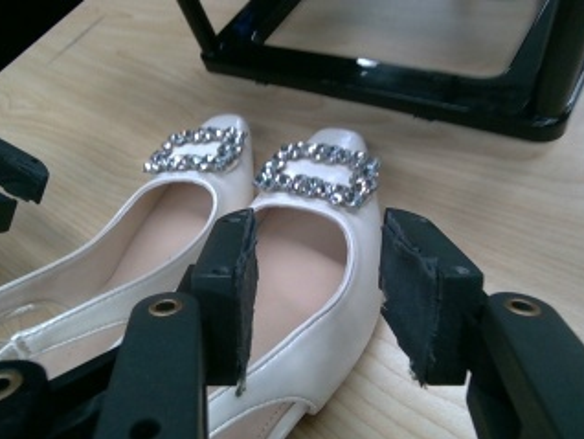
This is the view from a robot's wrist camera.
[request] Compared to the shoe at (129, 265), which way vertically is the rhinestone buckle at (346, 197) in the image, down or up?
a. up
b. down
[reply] a
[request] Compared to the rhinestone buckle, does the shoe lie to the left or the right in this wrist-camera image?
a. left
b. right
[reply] a
